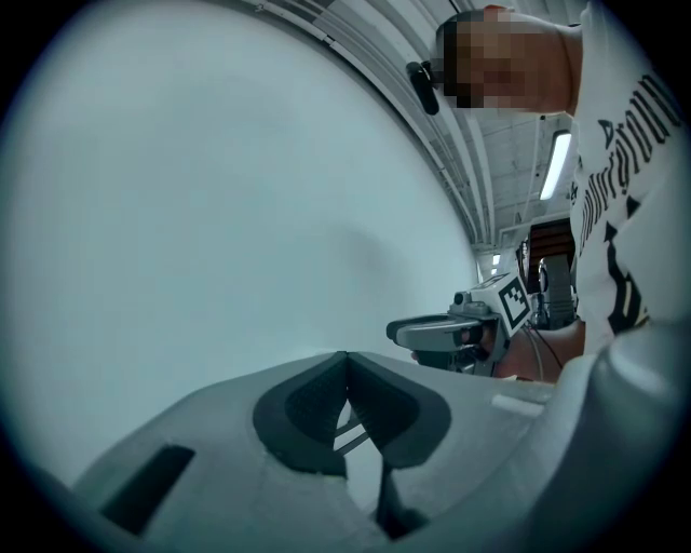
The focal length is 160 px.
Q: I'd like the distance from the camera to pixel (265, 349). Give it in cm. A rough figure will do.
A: 22 centimeters
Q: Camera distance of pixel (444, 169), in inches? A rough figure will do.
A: 48 inches
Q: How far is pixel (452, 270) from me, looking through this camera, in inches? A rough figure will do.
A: 47 inches
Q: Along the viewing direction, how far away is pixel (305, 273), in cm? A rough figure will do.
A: 29 centimeters
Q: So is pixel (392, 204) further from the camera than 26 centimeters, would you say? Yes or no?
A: Yes
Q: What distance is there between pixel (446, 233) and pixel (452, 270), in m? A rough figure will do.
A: 0.31 meters
